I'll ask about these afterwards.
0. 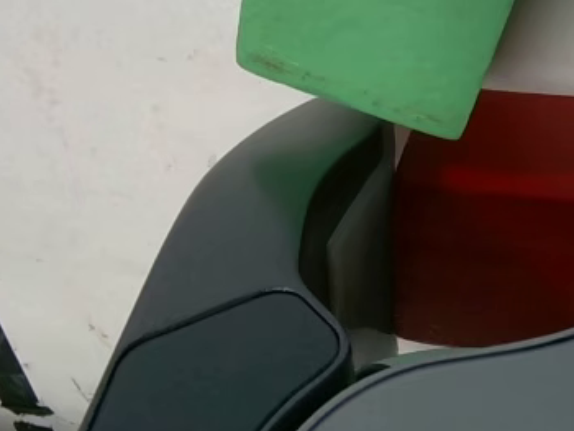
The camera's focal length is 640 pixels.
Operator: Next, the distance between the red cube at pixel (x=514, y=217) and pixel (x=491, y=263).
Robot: The distance separating the red cube at pixel (x=514, y=217) and pixel (x=491, y=263) is roughly 10 mm.
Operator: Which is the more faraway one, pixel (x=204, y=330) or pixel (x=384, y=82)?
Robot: Between pixel (x=204, y=330) and pixel (x=384, y=82), the one lying at greater depth is pixel (x=384, y=82).
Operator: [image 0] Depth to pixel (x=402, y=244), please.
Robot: Pixel (x=402, y=244) has a depth from the camera of 115 mm.
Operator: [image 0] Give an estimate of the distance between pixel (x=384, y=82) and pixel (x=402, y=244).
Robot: Taking depth into account, pixel (x=384, y=82) and pixel (x=402, y=244) are 32 mm apart.
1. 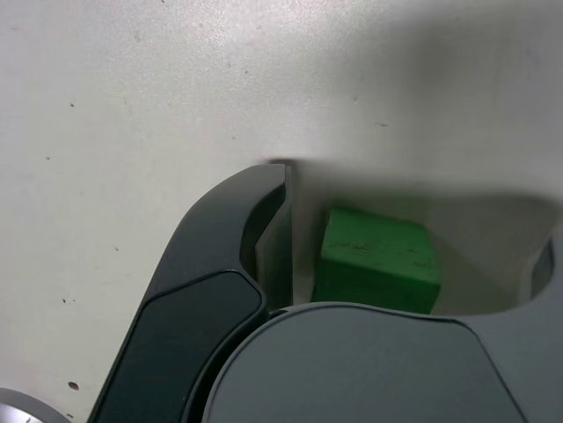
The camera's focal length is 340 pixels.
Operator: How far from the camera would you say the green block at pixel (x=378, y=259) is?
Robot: Looking through the camera, the green block at pixel (x=378, y=259) is about 115 mm away.
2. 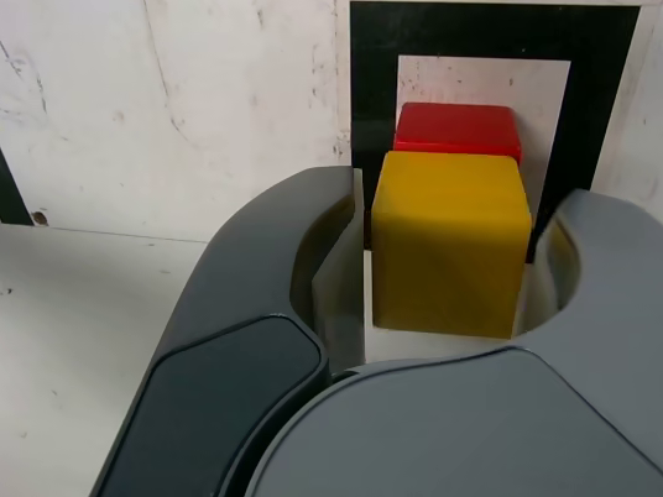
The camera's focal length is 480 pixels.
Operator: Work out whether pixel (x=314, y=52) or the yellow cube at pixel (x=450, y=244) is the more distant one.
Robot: Out of pixel (x=314, y=52) and the yellow cube at pixel (x=450, y=244), the one further from the camera is pixel (x=314, y=52).
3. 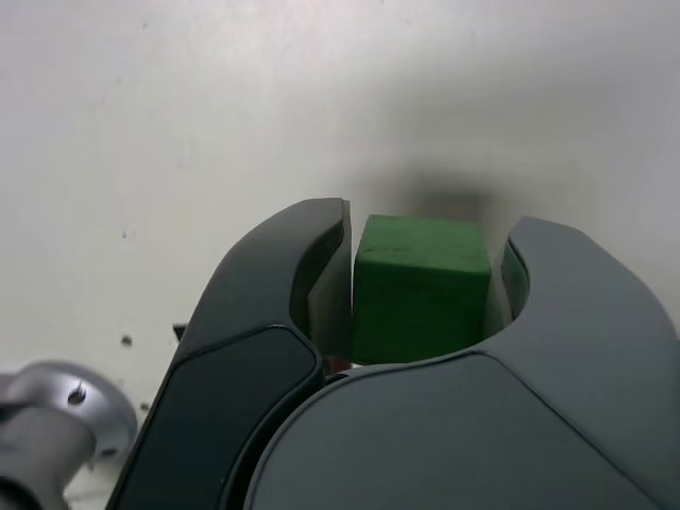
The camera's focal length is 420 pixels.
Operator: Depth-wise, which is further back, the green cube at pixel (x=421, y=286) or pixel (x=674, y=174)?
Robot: Measured from the camera, the farther of the green cube at pixel (x=421, y=286) and pixel (x=674, y=174) is pixel (x=674, y=174).
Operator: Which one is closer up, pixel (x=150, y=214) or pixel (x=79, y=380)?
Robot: Looking at pixel (x=150, y=214) and pixel (x=79, y=380), the camera sits closer to pixel (x=150, y=214).
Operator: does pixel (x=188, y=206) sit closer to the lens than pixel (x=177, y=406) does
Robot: no
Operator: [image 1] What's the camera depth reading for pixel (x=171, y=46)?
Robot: Pixel (x=171, y=46) has a depth from the camera of 126 mm.
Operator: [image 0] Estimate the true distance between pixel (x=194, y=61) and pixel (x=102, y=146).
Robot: The estimated distance from pixel (x=102, y=146) to pixel (x=194, y=61) is 42 mm.
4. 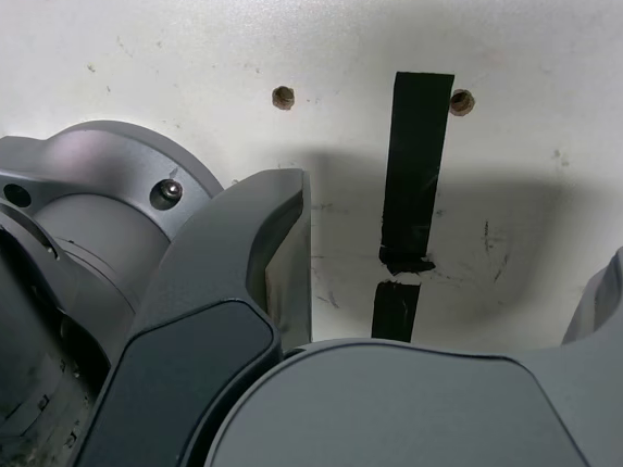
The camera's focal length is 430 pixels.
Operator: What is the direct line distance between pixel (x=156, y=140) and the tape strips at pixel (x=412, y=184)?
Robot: The 3D distance between pixel (x=156, y=140) and the tape strips at pixel (x=412, y=184) comes to 103 mm.
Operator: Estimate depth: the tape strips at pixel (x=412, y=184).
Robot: The camera is separated from the tape strips at pixel (x=412, y=184) by 167 mm.
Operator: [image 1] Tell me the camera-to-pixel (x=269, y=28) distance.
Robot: The camera is separated from pixel (x=269, y=28) by 117 mm.
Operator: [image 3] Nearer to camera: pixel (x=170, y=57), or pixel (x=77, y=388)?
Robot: The nearer to the camera, of pixel (x=170, y=57) and pixel (x=77, y=388), is pixel (x=170, y=57).
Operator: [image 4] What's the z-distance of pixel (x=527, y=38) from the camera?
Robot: Pixel (x=527, y=38) sits 134 mm from the camera.
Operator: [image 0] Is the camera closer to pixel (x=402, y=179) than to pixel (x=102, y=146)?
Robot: yes
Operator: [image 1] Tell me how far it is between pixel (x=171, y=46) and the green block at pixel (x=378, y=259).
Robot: Pixel (x=171, y=46) and the green block at pixel (x=378, y=259) sit about 107 mm from each other.
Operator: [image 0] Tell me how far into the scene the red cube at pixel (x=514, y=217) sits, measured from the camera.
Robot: The distance from the camera to the red cube at pixel (x=514, y=217) is 105 mm.
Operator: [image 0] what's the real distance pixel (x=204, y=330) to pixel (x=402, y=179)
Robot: As the crow flies, pixel (x=204, y=330) to pixel (x=402, y=179) is 49 mm.
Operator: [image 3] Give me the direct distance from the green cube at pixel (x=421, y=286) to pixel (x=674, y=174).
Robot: The vector from the green cube at pixel (x=421, y=286) to pixel (x=674, y=174) has a length of 186 mm.
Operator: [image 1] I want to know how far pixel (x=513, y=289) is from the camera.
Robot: Relative to the camera, pixel (x=513, y=289) sits at a depth of 143 mm.
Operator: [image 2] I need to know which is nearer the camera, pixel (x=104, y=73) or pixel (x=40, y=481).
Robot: Checking pixel (x=104, y=73) against pixel (x=40, y=481), the one with less depth is pixel (x=104, y=73).
